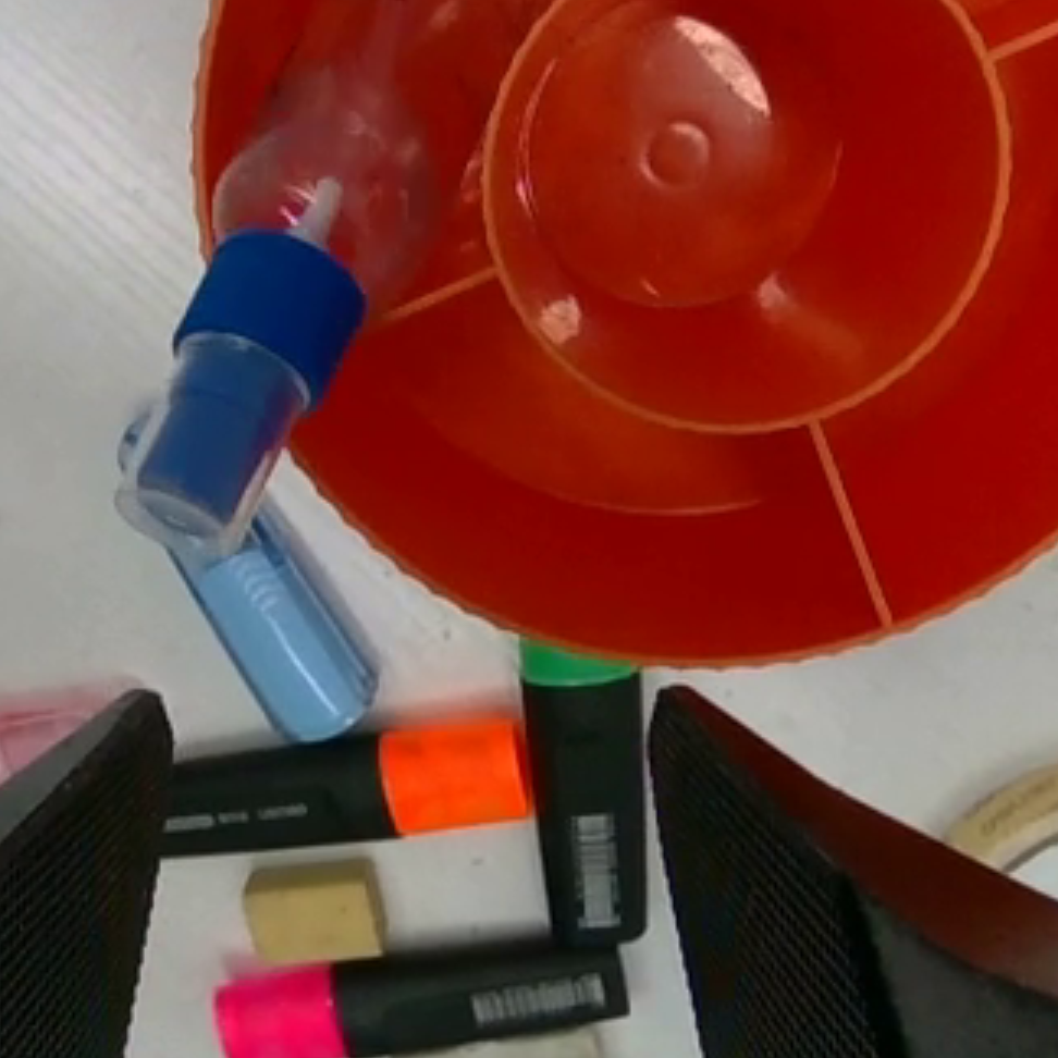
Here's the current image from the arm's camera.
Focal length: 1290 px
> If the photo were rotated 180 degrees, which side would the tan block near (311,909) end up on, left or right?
right
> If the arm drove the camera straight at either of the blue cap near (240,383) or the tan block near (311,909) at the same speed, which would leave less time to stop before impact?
the blue cap
